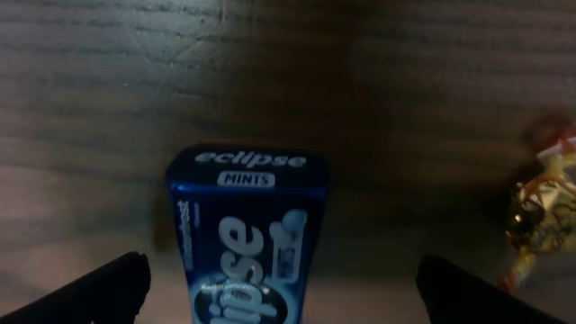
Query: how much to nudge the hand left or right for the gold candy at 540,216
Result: 6.9 cm right
